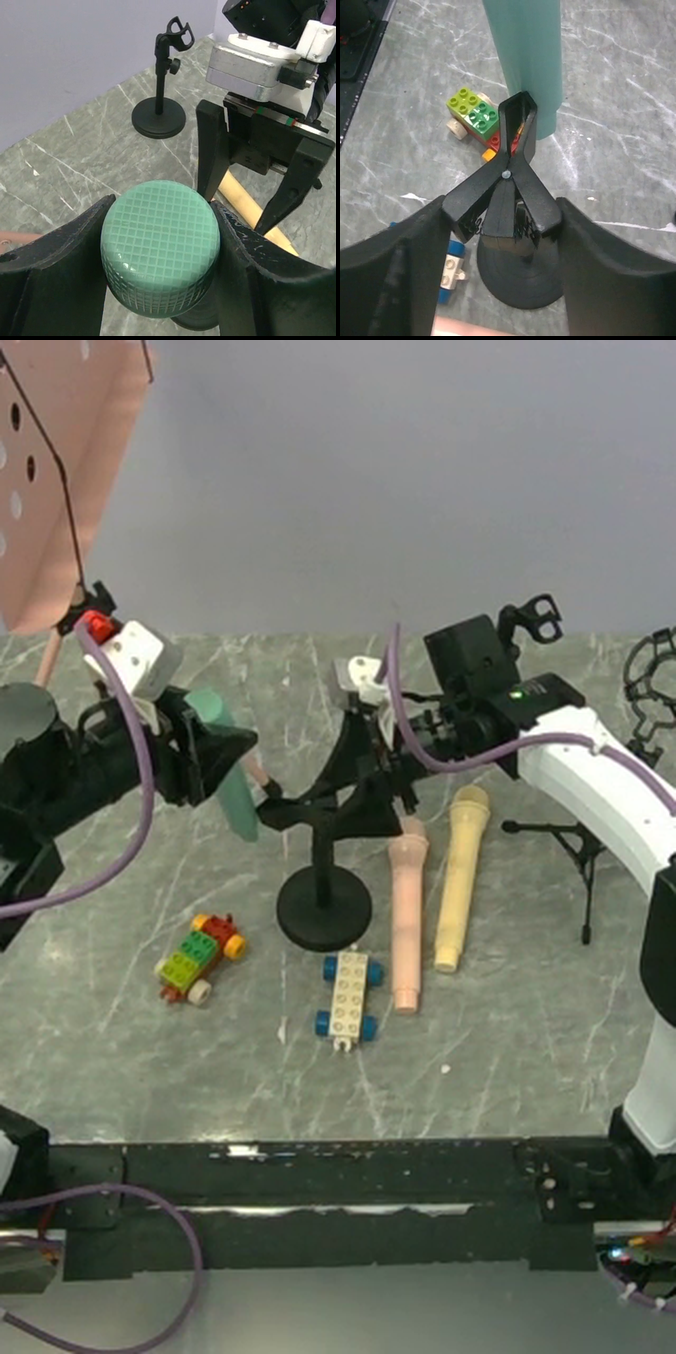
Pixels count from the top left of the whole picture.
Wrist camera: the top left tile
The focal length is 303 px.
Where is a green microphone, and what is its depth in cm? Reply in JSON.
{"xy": [160, 245], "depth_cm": 8.9}
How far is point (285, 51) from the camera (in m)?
0.167
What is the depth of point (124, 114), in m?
0.657
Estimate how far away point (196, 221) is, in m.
0.094
